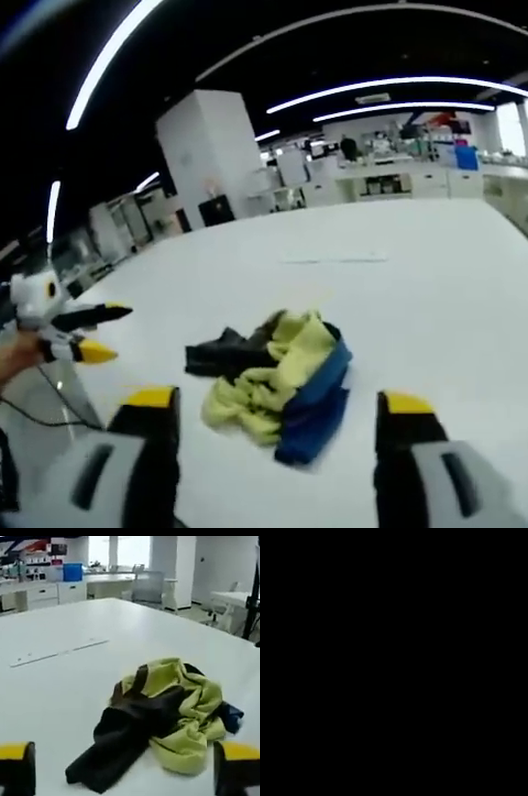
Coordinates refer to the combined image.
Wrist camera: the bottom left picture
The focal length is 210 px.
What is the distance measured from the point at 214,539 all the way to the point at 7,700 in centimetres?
521.7

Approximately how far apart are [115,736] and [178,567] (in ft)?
14.37

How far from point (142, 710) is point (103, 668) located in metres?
0.22

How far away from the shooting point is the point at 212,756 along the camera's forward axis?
256mm

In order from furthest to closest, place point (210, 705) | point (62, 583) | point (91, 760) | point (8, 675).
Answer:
point (62, 583) → point (8, 675) → point (210, 705) → point (91, 760)

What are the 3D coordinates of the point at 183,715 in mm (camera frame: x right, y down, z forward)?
(77, 71, 282)

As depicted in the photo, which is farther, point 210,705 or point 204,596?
point 204,596

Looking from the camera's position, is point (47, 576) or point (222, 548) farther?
point (222, 548)

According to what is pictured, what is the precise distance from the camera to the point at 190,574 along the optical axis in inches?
165.27

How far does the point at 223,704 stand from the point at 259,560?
2.352 feet

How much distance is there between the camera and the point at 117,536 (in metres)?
5.29

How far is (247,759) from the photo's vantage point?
83mm

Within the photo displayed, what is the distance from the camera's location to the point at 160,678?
1.109 ft

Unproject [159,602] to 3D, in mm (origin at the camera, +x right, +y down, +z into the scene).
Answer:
(426, -894, 2756)

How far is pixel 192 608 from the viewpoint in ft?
15.07

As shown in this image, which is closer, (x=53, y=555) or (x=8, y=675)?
(x=8, y=675)

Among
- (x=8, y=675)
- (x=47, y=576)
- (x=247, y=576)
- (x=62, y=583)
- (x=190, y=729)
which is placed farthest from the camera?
(x=247, y=576)

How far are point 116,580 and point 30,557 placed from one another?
368.0 cm

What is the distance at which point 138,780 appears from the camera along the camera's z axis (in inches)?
8.83

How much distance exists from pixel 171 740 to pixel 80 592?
2.52 metres

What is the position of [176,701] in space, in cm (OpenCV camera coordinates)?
(6.6, 5.1, 28.3)

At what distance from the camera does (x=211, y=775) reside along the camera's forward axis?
22.8 cm

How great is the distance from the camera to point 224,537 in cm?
369.9
